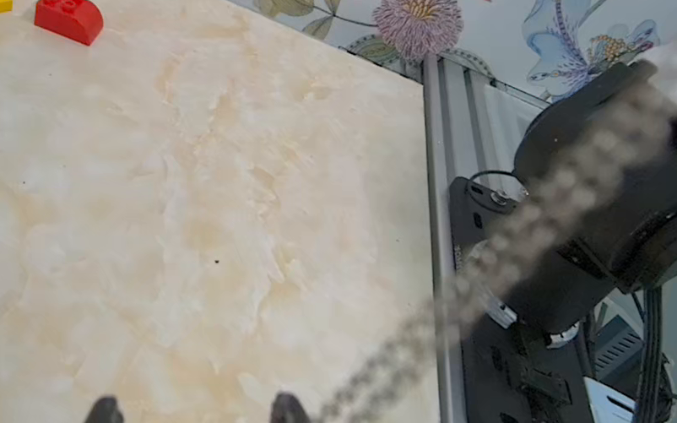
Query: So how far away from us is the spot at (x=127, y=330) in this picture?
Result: 279 mm.
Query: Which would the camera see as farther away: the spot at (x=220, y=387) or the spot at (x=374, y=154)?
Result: The spot at (x=374, y=154).
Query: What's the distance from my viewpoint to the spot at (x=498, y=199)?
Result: 483 mm.
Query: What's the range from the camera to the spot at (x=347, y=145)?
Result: 468 mm.
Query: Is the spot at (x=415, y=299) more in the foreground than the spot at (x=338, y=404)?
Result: No.
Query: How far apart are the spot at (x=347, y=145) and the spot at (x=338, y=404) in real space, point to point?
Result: 209 mm.
